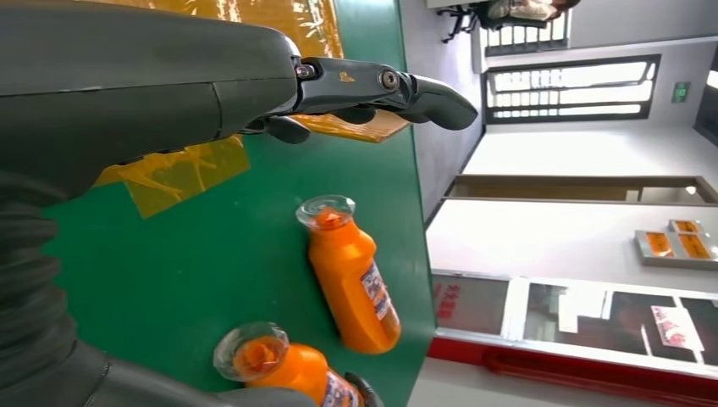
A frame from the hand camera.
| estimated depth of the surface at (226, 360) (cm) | 19.2 |
